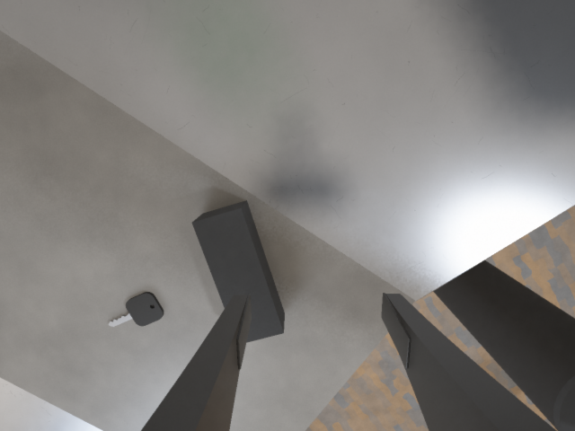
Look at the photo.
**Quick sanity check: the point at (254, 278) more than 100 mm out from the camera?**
Yep

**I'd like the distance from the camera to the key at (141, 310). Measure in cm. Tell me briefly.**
From where the picture was taken, the key at (141, 310) is about 27.4 cm away.

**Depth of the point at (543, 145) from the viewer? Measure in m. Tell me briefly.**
The distance between the lens and the point at (543, 145) is 0.240 m.

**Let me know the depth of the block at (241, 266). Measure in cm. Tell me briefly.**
In camera coordinates, the block at (241, 266) has a depth of 23.6 cm.

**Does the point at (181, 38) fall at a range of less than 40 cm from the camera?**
Yep

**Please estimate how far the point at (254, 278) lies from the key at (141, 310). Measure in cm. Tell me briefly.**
Going straight from the point at (254, 278) to the key at (141, 310) covers 11.1 cm.

